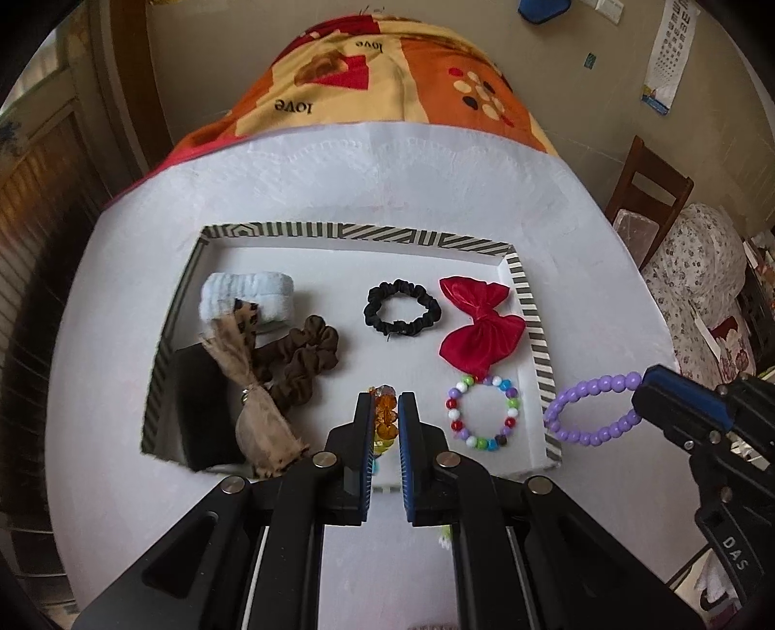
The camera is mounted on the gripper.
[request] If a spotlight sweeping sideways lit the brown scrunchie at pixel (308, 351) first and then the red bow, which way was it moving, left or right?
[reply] right
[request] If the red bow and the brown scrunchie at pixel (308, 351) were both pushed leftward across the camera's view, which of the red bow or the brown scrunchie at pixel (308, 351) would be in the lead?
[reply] the brown scrunchie
